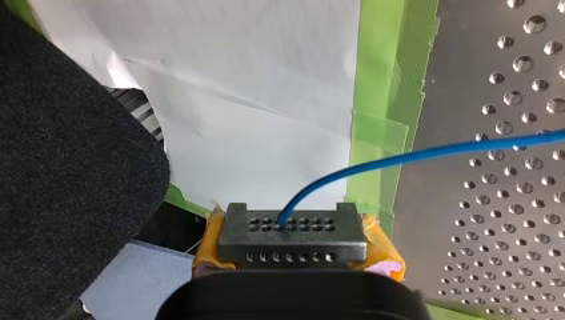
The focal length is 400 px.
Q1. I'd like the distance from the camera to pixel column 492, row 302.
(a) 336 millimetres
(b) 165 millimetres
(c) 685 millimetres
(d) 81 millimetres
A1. (a) 336 millimetres

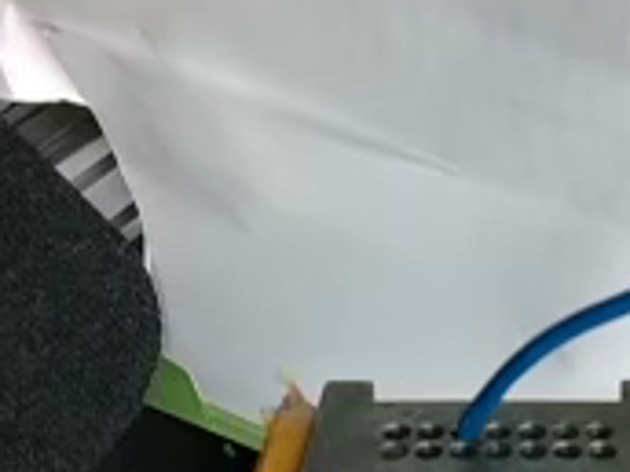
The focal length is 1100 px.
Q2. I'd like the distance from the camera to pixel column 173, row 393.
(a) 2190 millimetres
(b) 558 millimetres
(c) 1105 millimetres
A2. (b) 558 millimetres

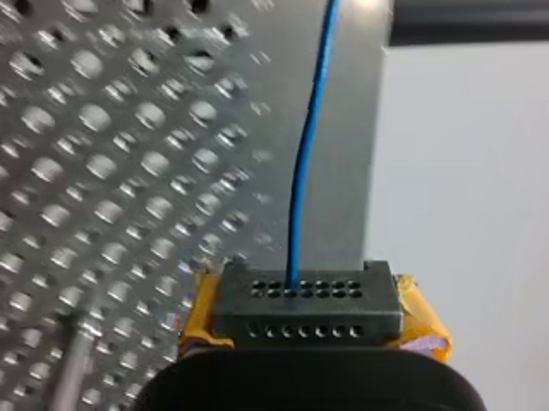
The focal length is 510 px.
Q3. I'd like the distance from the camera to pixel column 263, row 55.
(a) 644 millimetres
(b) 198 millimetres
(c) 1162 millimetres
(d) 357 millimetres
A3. (b) 198 millimetres

